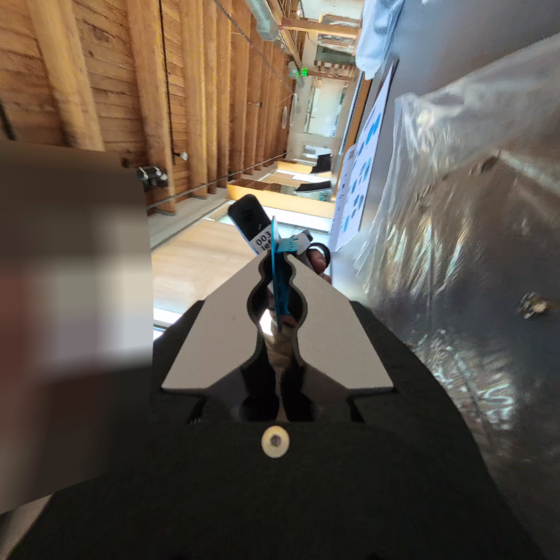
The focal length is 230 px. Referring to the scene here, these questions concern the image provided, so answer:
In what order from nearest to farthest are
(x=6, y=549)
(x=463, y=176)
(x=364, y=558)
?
(x=364, y=558) < (x=463, y=176) < (x=6, y=549)

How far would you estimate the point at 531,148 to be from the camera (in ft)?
0.300

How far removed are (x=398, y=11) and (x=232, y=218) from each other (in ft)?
1.701

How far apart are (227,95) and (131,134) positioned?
2704mm

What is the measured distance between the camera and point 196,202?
15.467ft

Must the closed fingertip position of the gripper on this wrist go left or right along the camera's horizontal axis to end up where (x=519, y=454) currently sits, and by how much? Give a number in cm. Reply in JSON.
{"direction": "right", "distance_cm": 7.3}

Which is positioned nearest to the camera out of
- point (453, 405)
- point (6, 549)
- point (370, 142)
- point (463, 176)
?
point (453, 405)

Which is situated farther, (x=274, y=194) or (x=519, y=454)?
(x=274, y=194)

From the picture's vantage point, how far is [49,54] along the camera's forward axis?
79.35 inches

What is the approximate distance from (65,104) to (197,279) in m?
2.018

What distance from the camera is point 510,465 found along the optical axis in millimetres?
73

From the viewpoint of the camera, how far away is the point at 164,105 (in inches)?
125.94

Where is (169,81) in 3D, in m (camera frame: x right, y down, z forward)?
(-1.702, -3.047, 3.612)

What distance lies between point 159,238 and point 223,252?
895mm

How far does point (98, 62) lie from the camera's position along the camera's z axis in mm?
2509

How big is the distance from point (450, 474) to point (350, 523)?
0.025m

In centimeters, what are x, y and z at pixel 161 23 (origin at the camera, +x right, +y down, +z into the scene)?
(-161.0, -349.7, 319.9)

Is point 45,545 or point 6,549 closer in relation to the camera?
point 45,545

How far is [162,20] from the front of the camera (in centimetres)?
321.4

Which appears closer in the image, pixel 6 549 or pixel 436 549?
pixel 436 549

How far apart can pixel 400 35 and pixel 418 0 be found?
7.1cm

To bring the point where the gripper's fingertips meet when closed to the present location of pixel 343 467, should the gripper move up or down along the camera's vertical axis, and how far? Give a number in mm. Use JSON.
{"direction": "down", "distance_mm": 52}

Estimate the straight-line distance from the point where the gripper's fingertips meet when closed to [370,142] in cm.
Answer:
40.6

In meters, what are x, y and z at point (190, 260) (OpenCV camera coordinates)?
(-1.174, -0.258, 3.075)

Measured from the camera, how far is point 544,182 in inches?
3.26

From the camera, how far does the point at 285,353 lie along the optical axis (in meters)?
0.208

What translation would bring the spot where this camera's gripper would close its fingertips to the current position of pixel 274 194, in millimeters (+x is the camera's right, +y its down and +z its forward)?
(-111, -1768, 4724)
